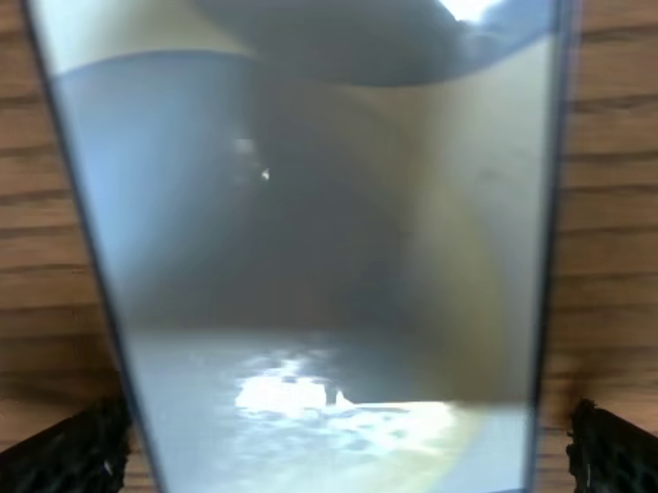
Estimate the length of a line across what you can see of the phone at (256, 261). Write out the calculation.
Physical size ≈ 8.2 cm
Endpoints: (93, 261), (548, 261)
Size in pixels = 548 - 93 = 455 px
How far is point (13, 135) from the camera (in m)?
0.076
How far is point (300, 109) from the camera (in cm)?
7.2
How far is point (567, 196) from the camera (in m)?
0.083
